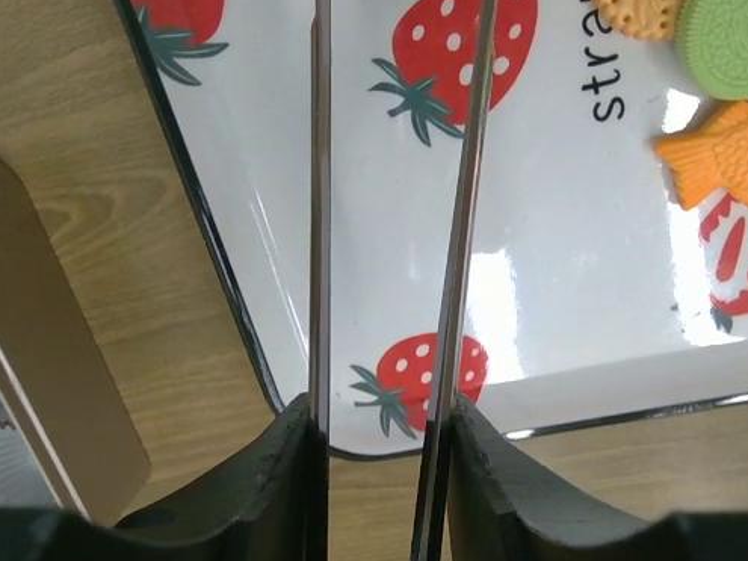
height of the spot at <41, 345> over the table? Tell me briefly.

Relative to the table, the height of the spot at <41, 345> is 3.3 cm.

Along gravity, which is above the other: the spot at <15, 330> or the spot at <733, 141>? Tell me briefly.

Of the spot at <15, 330> and the spot at <733, 141>, the spot at <15, 330> is higher.

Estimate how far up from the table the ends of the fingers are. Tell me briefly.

The tool tip's height over the table is 11.4 cm.

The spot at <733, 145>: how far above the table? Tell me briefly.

Measured up from the table, the spot at <733, 145> is at 1.9 cm.

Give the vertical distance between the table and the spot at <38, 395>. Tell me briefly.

Relative to the table, the height of the spot at <38, 395> is 4.7 cm.

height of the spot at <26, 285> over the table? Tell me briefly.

The spot at <26, 285> is 2.6 cm above the table.

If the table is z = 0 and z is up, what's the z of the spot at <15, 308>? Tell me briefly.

The spot at <15, 308> is 3.8 cm above the table.

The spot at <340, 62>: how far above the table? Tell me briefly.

The spot at <340, 62> is 0.0 cm above the table.

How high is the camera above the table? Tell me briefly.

The camera is 24.2 cm above the table.

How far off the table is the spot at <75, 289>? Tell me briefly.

Measured up from the table, the spot at <75, 289> is at 0.0 cm.

